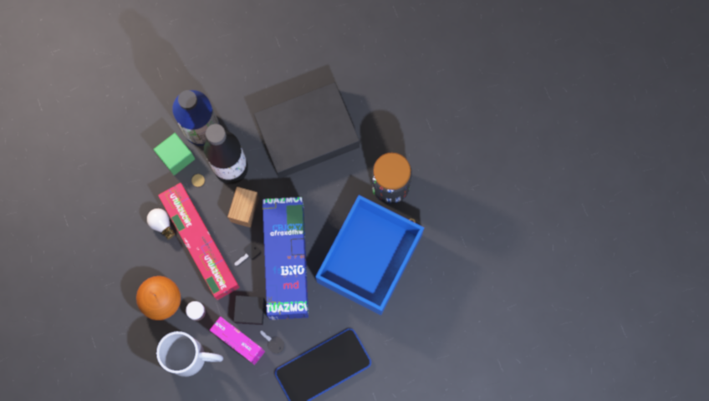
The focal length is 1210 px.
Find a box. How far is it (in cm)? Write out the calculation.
Location: (307, 130)
Edges: (265, 146), (348, 114)
Size in pixels = sqrt((348 - 265)^2 + (146 - 114)^2) = 89 px
Physical size ≈ 15.4 cm
Depth = focal length * physical size / size in pixels = 1210 * 15.4 / 89 = 209.4 cm
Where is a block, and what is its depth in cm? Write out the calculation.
Location: (243, 207)
Edges: (238, 224), (248, 190)
Size in pixels = sqrt((248 - 238)^2 + (224 - 190)^2) = 35 px
Physical size ≈ 6.0 cm
Depth = focal length * physical size / size in pixels = 1210 * 6.0 / 35 = 207.4 cm
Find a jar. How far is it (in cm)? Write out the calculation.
Location: (391, 178)
Edges: (372, 178), (410, 178)
Size in pixels = 410 - 372 = 38 px
Physical size ≈ 6.4 cm
Depth = focal length * physical size / size in pixels = 1210 * 6.4 / 38 = 203.8 cm
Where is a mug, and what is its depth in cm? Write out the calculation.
Location: (183, 354)
Edges: (176, 374), (197, 341)
Size in pixels = sqrt((197 - 176)^2 + (374 - 341)^2) = 39 px
Physical size ≈ 6.4 cm
Depth = focal length * physical size / size in pixels = 1210 * 6.4 / 39 = 198.6 cm
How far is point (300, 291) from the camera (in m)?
2.01
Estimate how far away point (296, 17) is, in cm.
218.4
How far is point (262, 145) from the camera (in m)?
2.13
